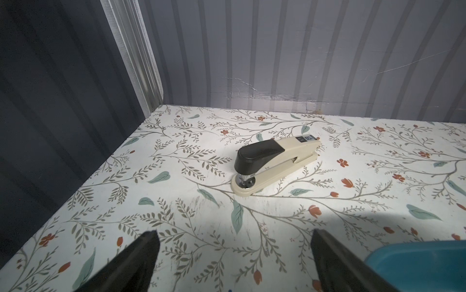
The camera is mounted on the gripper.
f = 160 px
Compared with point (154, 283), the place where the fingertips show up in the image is higher.
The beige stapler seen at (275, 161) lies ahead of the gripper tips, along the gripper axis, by 12.4 centimeters.
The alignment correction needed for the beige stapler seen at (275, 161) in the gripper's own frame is 5.7 centimeters to the right and 2.8 centimeters down.
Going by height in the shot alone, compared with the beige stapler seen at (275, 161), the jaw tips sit lower.
